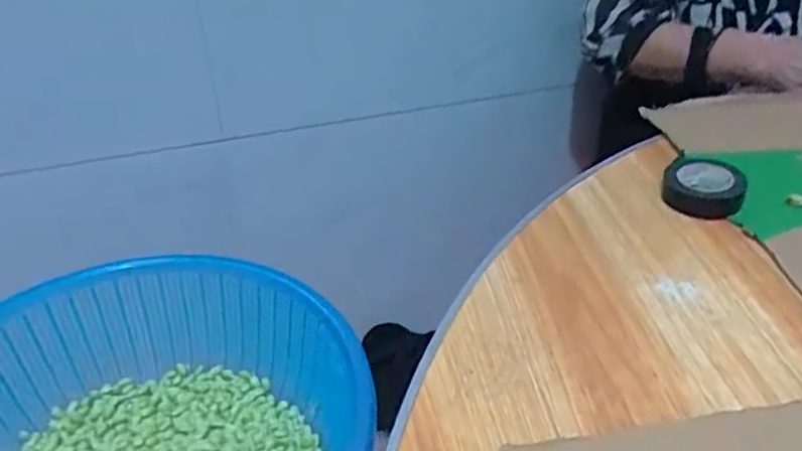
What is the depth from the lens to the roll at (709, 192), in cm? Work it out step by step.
Edge pixels: (661, 188), (747, 188)
Actual span parallel to the image plane ≈ 7.1 cm
Span in pixels = 747 − 661 = 86 px
Focal length ≈ 680 px
Depth = focal length × actual span ÷ span in pixels = 680 × 7.1 ÷ 86 = 56.1 cm
